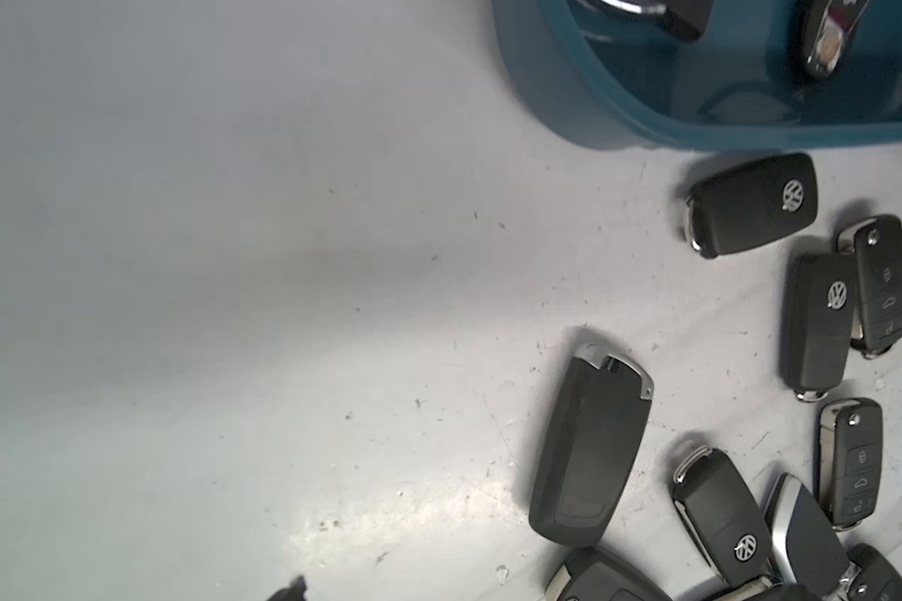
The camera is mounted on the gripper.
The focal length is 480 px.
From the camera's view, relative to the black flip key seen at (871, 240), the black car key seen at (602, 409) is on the left.
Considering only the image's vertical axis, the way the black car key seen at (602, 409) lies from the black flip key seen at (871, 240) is down.
